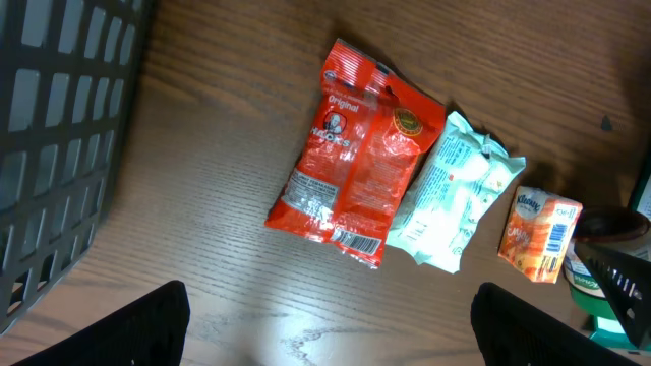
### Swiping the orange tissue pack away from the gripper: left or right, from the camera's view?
right

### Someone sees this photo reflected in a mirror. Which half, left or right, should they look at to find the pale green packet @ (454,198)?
left

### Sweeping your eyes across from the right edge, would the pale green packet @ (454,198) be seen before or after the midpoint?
before

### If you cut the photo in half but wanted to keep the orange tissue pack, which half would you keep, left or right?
right

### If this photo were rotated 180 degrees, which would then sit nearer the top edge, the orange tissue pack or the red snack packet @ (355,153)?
the orange tissue pack

